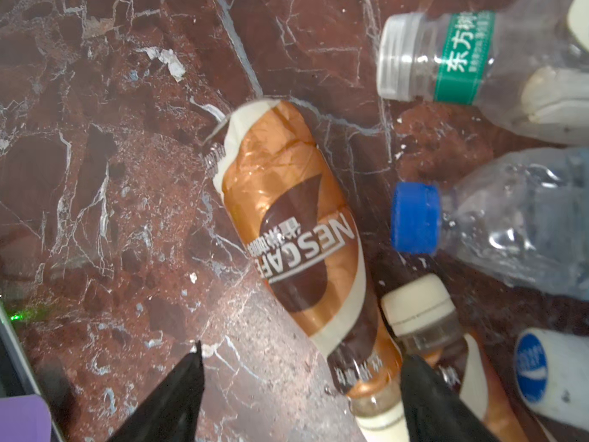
Tell me if the blue cap at pixel (415, 209) would slide into a 0.01 meters opening without touching the sides. Reply YES or NO.
NO

If you measured the blue cap at pixel (415, 209) with a tape, what would you get along its longest side? Use meters.
Judging from the image, the blue cap at pixel (415, 209) is about 0.030 meters long.

how far the blue cap at pixel (415, 209) from the blue label at pixel (531, 362)
Use meters.
The actual distance between the blue cap at pixel (415, 209) and the blue label at pixel (531, 362) is close to 0.072 meters.

